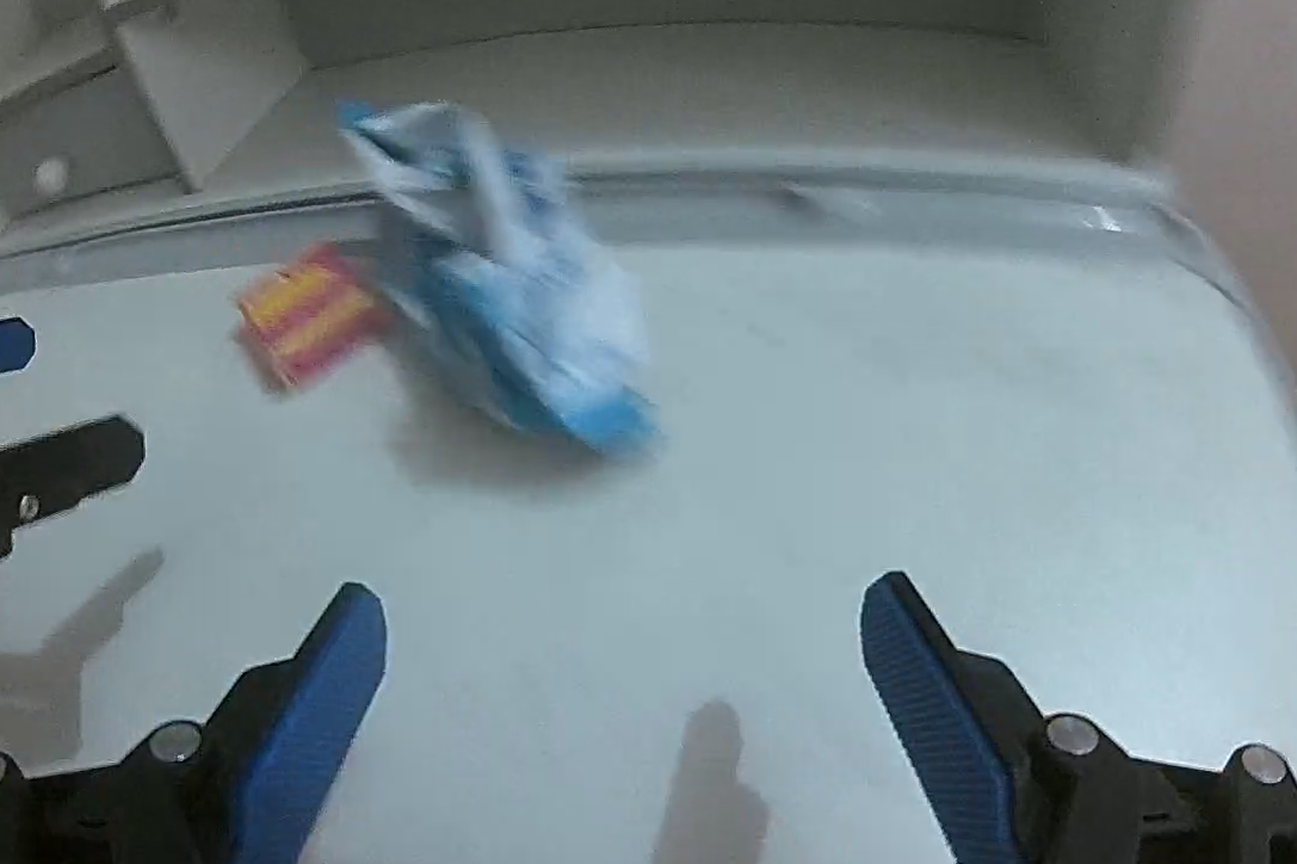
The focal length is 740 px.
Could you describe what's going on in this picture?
A gripper's open jaws reach over a pale, flat surface. Toward the back are a crumpled item that looks like a plastic bag or wrapper and a small striped item beside it, both a little blurry. Behind them is a raised edge with greyish panels.
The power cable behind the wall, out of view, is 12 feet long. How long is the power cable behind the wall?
12 feet
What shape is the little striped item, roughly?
Roughly rectangular
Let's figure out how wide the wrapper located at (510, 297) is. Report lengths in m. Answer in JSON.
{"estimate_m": 0.063}
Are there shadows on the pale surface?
Yes, several shadows fall across it.
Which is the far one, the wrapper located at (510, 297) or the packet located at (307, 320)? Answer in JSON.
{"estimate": "packet"}
